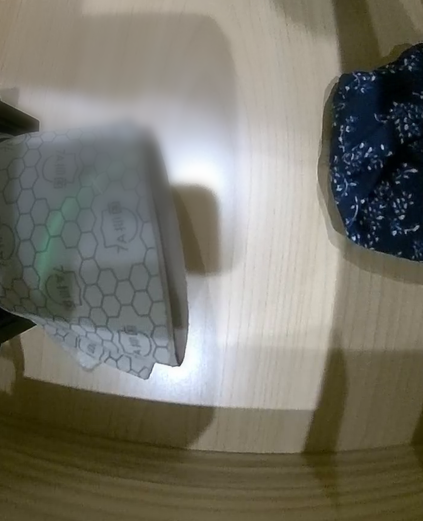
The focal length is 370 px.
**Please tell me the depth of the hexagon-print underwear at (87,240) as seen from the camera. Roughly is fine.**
0.07 m

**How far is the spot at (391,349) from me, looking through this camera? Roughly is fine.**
0.14 m

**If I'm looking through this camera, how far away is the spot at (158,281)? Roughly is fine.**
0.08 m

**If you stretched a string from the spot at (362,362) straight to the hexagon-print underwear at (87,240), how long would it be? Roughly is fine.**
0.12 m

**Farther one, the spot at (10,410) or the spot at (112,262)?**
The spot at (10,410)

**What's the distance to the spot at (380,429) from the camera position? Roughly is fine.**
0.14 m

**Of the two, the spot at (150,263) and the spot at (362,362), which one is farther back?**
The spot at (362,362)

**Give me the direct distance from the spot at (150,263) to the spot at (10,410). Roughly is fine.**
0.11 m

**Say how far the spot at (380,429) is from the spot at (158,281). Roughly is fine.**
0.13 m

